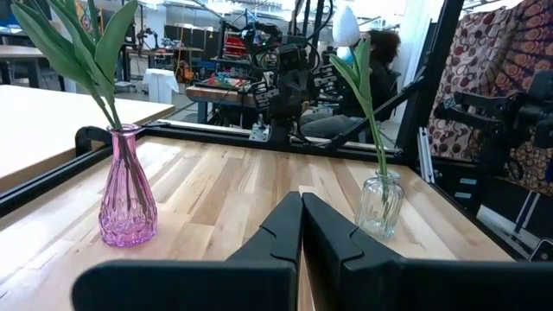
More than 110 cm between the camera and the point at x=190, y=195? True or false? False.
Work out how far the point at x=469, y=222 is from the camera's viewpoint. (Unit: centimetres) 50.4 cm.
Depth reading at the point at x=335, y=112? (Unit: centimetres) 213.3 cm.
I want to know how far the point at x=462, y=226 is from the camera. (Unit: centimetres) 48.9 cm.
